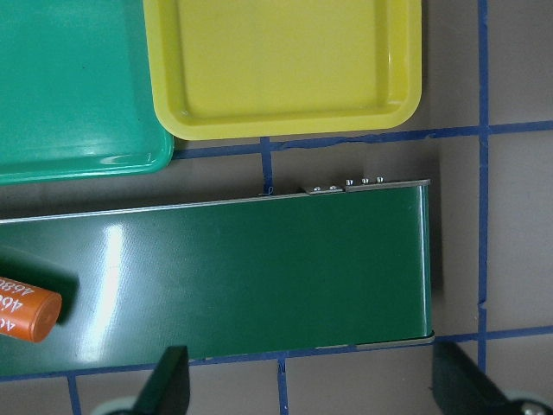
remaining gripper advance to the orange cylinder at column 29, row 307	19.0 cm.
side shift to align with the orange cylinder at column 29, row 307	Left: 23.3 cm.
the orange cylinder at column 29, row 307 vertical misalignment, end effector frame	Down: 5.2 cm.
